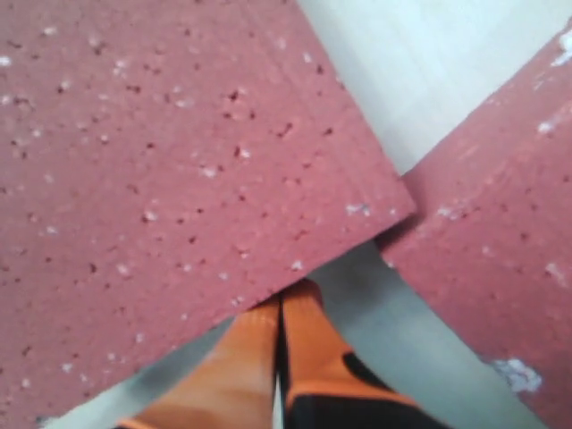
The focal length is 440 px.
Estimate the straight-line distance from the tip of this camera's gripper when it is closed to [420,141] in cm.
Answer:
6.9

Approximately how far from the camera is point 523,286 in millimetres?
95

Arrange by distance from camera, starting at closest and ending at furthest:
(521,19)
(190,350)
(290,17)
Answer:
(290,17) → (521,19) → (190,350)

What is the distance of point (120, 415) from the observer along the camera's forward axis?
164 millimetres

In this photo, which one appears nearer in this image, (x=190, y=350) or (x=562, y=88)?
(x=562, y=88)

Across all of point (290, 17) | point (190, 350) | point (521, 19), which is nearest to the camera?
point (290, 17)

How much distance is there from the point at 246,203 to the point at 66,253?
4.1 centimetres

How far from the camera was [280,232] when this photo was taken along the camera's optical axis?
0.095 m

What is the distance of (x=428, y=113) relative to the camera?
13.9 centimetres

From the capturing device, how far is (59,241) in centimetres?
9.6

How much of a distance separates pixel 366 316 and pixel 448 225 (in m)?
0.066

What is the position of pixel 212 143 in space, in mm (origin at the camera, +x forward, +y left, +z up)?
(91, 15, 11)

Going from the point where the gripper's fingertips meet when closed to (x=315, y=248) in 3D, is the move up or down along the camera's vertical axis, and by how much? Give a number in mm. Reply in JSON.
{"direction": "up", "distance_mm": 21}

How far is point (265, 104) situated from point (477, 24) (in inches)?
3.25

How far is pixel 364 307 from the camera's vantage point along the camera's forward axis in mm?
149

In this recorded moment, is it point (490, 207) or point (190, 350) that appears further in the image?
point (190, 350)

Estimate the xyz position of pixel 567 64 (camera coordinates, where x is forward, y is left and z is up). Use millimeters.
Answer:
(105, -67, 31)

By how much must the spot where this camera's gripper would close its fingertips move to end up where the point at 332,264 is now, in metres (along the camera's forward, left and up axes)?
(0.027, -0.017, 0.009)

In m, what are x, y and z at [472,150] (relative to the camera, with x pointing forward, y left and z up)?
(0.110, -0.047, 0.011)

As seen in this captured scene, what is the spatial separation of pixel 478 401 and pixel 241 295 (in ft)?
0.346

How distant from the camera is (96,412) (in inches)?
6.46

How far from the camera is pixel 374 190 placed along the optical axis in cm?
9.3

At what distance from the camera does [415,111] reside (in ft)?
0.455

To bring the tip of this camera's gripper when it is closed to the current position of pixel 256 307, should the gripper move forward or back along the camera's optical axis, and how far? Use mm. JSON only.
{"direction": "back", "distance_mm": 22}

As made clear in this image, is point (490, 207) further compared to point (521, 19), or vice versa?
point (521, 19)

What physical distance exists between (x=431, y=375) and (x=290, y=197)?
98 millimetres

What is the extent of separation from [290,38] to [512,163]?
52mm
